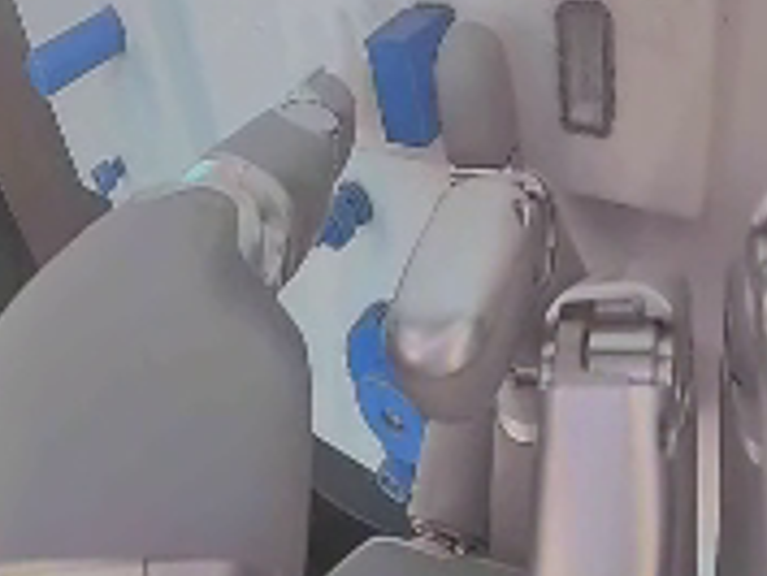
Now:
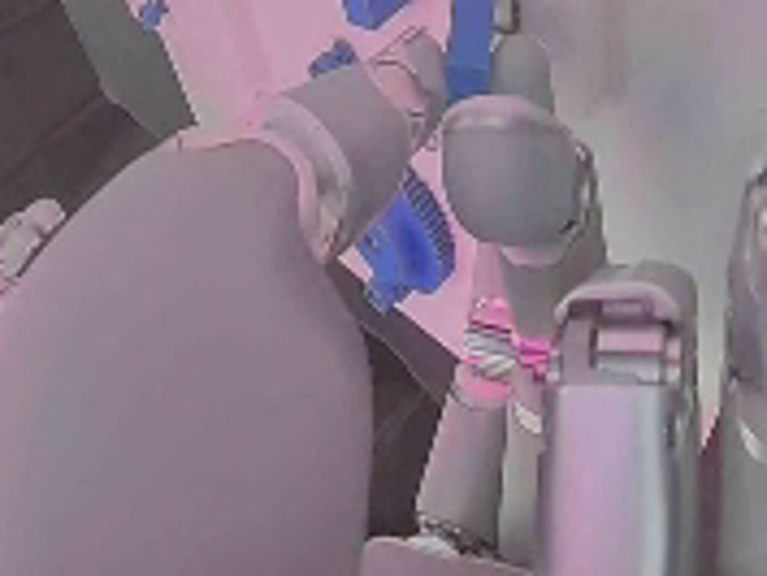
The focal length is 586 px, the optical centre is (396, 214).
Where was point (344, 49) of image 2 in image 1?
[355, 195]
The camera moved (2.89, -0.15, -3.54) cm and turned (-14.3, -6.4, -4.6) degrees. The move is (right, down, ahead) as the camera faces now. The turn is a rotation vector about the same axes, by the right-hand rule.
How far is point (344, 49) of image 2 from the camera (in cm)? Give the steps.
Same point in image 1: (355, 195)
Lens distortion: too large to triangulate
Estimated depth ≈ 21.2 cm
